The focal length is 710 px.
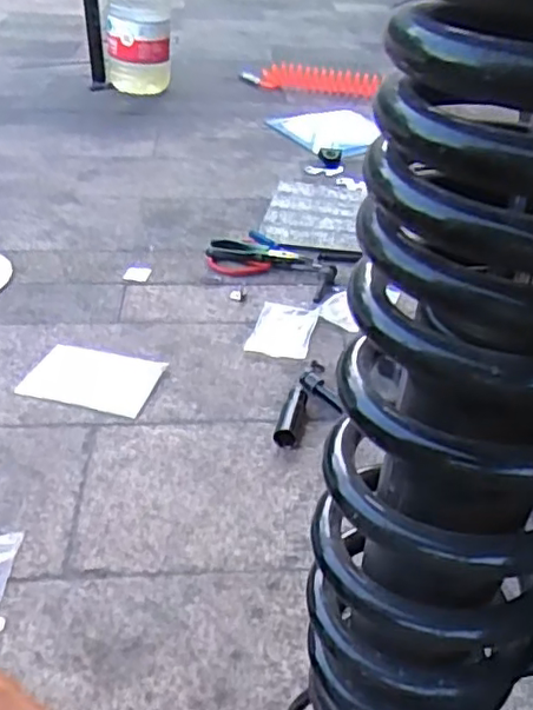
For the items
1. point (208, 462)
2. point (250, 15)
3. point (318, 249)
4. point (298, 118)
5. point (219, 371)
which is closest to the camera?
point (208, 462)

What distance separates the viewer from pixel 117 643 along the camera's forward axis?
0.576 meters

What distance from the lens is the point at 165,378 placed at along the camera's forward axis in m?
0.836

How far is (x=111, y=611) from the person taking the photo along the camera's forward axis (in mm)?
598

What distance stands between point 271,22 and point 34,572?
2.275 meters

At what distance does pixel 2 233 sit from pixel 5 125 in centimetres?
46.5

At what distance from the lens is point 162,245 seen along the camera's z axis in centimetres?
108.4

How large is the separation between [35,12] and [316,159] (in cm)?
124.0

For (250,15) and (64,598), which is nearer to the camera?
(64,598)

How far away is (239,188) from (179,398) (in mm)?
555

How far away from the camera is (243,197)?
3.954ft

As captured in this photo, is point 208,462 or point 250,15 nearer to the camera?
point 208,462

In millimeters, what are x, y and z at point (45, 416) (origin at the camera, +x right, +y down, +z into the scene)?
(-244, 67, 788)

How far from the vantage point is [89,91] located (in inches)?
63.79

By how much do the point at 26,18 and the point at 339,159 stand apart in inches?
48.20

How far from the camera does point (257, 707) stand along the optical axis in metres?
0.537

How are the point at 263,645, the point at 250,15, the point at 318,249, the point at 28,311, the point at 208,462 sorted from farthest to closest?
1. the point at 250,15
2. the point at 318,249
3. the point at 28,311
4. the point at 208,462
5. the point at 263,645

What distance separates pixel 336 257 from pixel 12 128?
2.568 ft

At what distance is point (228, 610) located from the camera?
1.969 feet

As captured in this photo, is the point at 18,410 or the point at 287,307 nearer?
the point at 18,410

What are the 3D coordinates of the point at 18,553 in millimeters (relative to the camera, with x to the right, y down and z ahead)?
(-218, 175, 633)

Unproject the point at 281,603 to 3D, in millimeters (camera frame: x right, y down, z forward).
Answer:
(13, 211, 607)

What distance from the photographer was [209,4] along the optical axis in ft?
8.554
